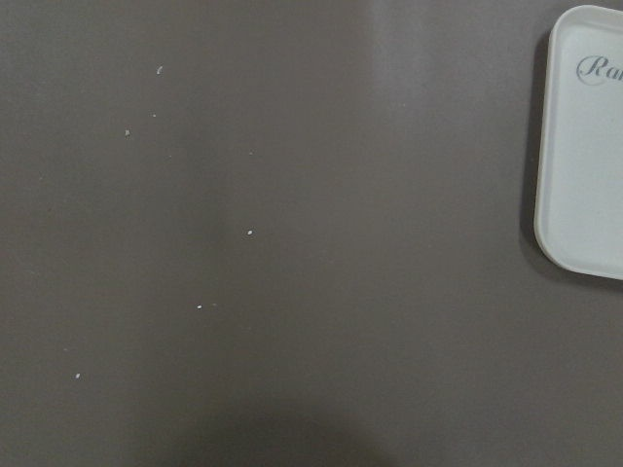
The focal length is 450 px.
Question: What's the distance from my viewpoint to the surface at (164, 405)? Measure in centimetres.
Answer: ~31.0 cm.

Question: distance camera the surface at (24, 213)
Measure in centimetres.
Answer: ~32.1 cm.

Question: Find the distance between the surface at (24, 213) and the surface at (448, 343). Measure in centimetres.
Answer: ~31.8 cm.

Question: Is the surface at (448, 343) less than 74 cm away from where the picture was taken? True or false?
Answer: True.

